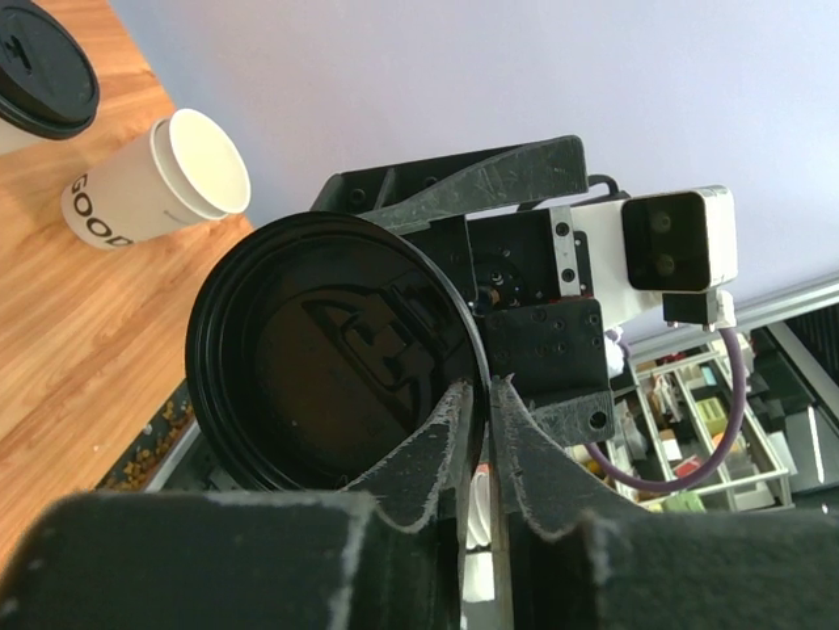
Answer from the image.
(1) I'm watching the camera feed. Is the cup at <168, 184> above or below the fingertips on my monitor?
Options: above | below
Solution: above
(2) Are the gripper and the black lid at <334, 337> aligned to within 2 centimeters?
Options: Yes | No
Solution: No
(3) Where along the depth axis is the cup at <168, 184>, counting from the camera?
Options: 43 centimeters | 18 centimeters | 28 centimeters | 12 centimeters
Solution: 43 centimeters
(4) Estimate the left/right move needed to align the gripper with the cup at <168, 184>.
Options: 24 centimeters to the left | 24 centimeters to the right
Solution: 24 centimeters to the left
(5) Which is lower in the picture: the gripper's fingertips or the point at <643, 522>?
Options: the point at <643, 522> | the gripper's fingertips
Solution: the point at <643, 522>
